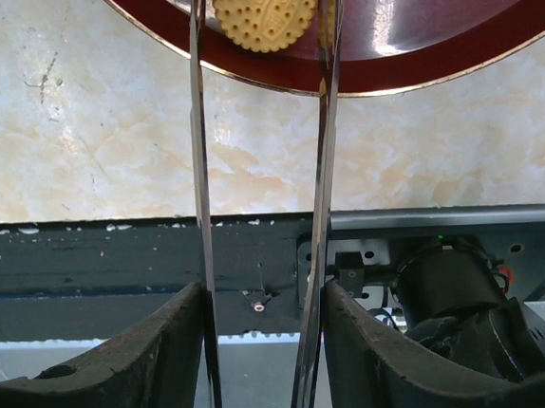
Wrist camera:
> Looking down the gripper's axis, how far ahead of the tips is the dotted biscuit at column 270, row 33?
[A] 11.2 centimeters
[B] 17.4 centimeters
[A]
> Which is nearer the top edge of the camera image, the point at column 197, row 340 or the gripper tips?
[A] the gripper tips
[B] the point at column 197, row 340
[A]
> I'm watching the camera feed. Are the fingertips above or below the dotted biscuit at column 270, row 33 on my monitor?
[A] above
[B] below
[B]
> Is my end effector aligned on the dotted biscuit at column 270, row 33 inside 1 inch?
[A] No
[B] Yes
[A]
